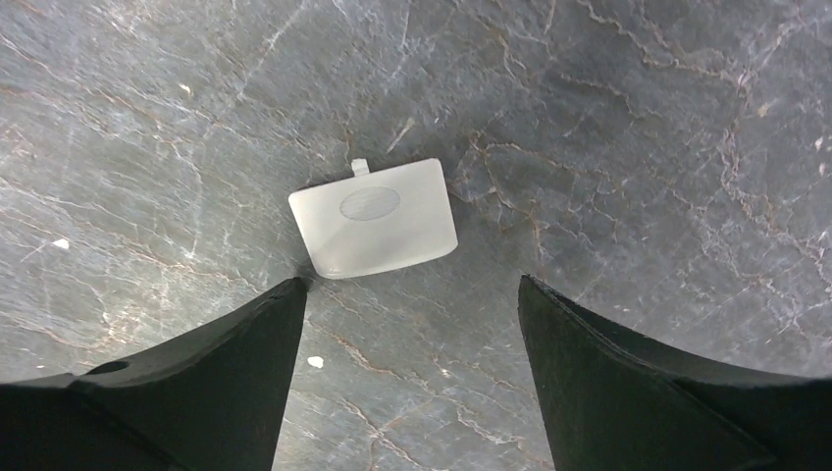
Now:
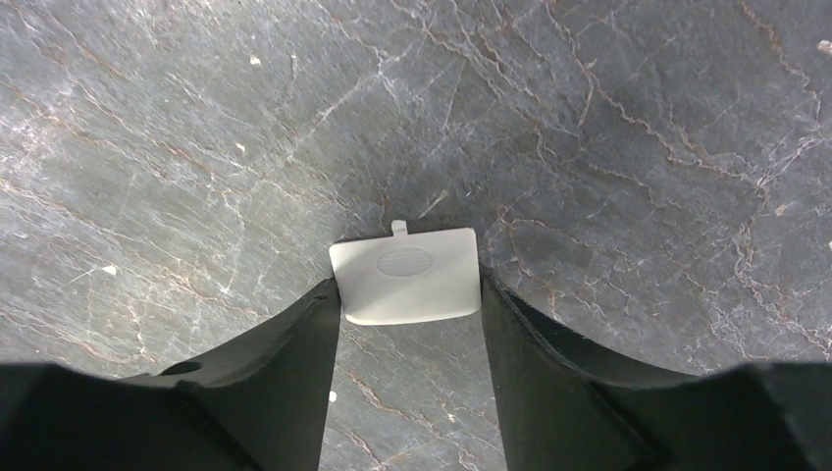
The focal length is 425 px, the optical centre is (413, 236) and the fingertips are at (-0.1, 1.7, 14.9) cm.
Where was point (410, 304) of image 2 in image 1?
[383, 250]
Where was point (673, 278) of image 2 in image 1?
[659, 196]
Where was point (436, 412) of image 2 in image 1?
[428, 368]
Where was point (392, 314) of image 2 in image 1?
[366, 263]
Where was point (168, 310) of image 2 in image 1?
[132, 283]
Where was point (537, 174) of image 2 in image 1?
[506, 91]
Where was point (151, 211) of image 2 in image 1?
[97, 171]
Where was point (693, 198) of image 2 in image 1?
[672, 104]
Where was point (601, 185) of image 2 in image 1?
[576, 98]
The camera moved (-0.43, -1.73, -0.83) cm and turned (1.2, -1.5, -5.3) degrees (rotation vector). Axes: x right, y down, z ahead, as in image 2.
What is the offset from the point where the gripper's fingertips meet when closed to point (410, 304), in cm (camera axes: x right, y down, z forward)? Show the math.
Same point in image 1: (383, 250)
Lens distortion: small
Without the rotation = (383, 250) rotated by (-1.2, 1.5, 5.3) degrees = (393, 257)
Shift in y = 257 - 304 = -47 px
Pixels from centre = 257 - 236 = 21 px
Depth = (focal length × move down - pixels from centre × move ahead) / shift = (425 × (-1.73) - 21 × (-0.83)) / (-47) = (-735.25 - (-17.43)) / (-47) = -717.82 / (-47) = 15.3 cm
Right of the camera = (x - centre x) × depth / focal length = (410 - 413) × 15.3 / 425 = -0.1 cm
Down from the camera = (y - centre y) × depth / focal length = (304 - 236) × 15.3 / 425 = 2.4 cm
Offset = (right, down, depth) - fingertips = (-0.1, 2.4, 15.3) - (-0.1, 1.7, 14.9) = (0.0, 0.7, 0.4) cm
Between the fingers? yes
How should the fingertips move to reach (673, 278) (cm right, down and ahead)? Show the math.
Same point in image 1: (659, 196)
Lens distortion: small
Without the rotation = (659, 196) rotated by (-1.2, 1.5, 5.3) degrees = (676, 228)
Shift in y = 228 - 278 = -50 px
Pixels from centre = 228 - 236 = -8 px
Depth = (focal length × move down - pixels from centre × move ahead) / shift = (425 × (-1.73) - (-8) × (-0.83)) / (-50) = (-735.25 - 6.64) / (-50) = -741.89 / (-50) = 14.8 cm
Right of the camera = (x - centre x) × depth / focal length = (673 - 413) × 14.8 / 425 = 9.1 cm
Down from the camera = (y - centre y) × depth / focal length = (278 - 236) × 14.8 / 425 = 1.5 cm
Offset = (right, down, depth) - fingertips = (9.1, 1.5, 14.8) - (-0.1, 1.7, 14.9) = (9.2, -0.2, -0.1) cm
Between the fingers? no
